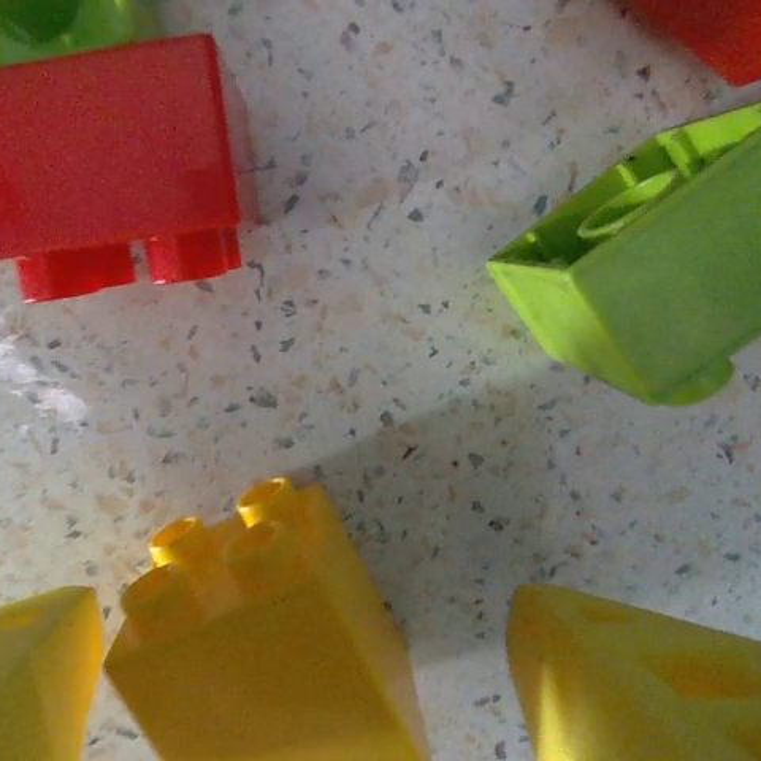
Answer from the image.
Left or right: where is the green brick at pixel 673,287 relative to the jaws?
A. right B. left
A
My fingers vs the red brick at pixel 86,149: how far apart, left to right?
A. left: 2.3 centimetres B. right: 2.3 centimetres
A
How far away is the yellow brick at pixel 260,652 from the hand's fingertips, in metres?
0.016 metres
